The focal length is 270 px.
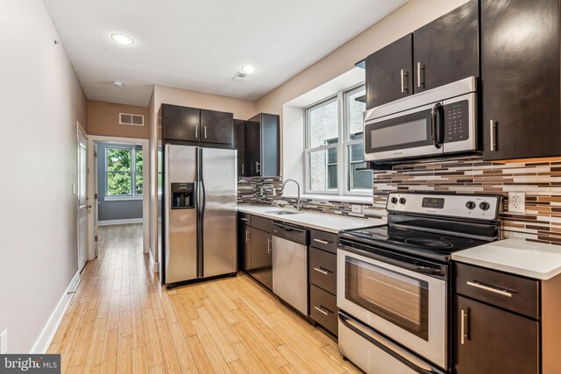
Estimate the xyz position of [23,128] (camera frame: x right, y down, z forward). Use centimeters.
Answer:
(-163, -37, 171)

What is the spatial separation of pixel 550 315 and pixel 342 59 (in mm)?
2549

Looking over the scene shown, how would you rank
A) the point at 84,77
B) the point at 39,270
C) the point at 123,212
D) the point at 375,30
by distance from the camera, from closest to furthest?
1. the point at 39,270
2. the point at 375,30
3. the point at 84,77
4. the point at 123,212

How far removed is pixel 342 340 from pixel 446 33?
6.87 ft

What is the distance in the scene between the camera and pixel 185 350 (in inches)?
79.5

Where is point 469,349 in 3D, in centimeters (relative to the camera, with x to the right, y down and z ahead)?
(86, 74, 124)

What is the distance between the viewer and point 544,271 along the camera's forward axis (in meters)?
1.06

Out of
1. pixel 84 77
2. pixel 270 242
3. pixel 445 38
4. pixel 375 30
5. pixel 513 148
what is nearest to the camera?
pixel 513 148

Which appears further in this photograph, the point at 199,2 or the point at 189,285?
the point at 189,285

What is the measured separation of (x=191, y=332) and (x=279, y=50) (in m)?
2.85

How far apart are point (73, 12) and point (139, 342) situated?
9.00ft

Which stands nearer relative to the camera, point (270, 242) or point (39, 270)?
point (39, 270)

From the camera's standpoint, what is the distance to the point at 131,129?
4727 mm

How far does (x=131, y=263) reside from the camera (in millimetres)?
4293

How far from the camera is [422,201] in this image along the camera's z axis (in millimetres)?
2006

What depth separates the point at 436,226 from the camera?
1.88 metres

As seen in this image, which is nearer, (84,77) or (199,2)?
(199,2)

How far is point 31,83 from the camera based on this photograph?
190 centimetres

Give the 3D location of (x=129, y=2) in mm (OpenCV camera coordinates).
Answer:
(-1184, -1448, 2121)

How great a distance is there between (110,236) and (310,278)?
5942mm

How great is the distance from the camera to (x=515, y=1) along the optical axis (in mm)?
1347

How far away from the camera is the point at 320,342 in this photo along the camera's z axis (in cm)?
210

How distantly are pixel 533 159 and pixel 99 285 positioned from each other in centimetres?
422
